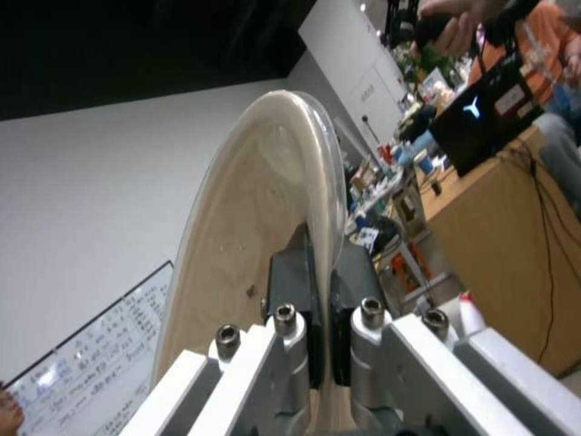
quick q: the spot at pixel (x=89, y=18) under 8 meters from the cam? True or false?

True

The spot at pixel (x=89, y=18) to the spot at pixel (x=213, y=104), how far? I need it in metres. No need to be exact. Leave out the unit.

1.6

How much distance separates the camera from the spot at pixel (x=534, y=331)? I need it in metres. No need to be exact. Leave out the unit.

1.2

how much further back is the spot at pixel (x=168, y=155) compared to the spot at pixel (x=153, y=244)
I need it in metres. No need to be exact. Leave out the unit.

0.6

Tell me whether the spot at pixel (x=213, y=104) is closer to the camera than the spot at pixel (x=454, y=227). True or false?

False

